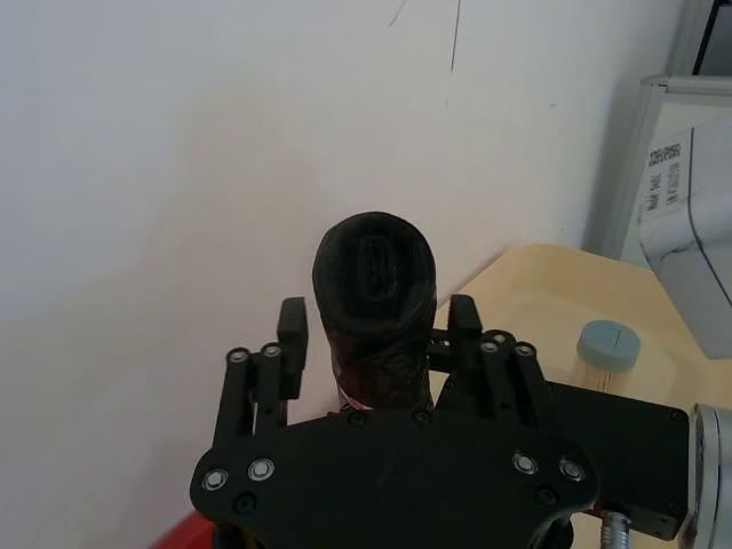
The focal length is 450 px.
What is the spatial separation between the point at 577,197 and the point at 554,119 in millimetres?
231

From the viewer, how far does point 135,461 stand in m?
0.263

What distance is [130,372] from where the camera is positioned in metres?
0.245

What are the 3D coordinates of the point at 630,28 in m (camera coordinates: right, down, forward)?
(0.413, -0.386, 0.692)

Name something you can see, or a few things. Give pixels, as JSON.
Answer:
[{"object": "garbage bag", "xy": [378, 285]}]

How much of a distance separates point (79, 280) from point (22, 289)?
2.3 cm

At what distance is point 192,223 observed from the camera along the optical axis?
24.7cm

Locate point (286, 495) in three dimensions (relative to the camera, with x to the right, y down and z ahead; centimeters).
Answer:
(-1.6, 4.5, 9.1)

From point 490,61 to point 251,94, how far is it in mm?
277

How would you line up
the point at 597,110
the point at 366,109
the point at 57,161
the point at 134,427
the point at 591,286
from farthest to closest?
the point at 597,110 → the point at 591,286 → the point at 366,109 → the point at 134,427 → the point at 57,161

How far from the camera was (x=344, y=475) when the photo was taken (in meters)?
0.094

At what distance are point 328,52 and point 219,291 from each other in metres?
0.163

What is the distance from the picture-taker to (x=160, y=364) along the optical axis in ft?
0.848

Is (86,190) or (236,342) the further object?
(236,342)

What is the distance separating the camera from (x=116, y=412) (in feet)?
0.806

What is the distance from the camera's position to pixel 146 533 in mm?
281

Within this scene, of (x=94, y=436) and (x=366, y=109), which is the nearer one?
(x=94, y=436)

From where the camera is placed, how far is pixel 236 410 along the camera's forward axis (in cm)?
13.0
